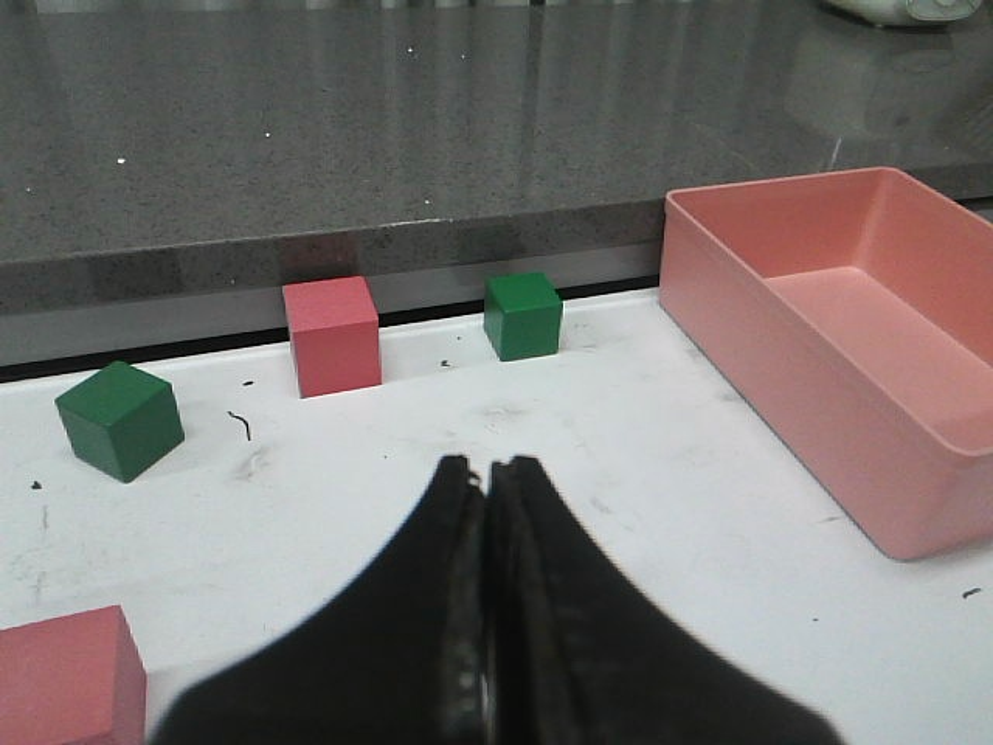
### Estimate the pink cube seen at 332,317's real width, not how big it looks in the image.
5.9 centimetres.

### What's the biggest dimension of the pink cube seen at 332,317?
8.3 centimetres.

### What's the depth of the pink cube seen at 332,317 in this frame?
53.2 centimetres.

